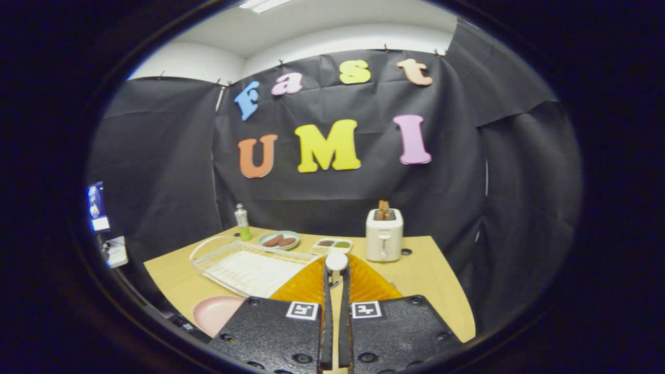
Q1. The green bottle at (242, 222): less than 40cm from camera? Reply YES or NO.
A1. NO

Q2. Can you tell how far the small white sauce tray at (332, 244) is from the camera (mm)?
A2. 670

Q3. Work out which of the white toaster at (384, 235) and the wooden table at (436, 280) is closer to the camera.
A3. wooden table

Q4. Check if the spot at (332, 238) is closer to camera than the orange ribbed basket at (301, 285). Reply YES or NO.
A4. NO

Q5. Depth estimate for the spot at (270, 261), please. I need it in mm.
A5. 502

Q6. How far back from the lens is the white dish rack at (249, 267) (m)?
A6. 0.442

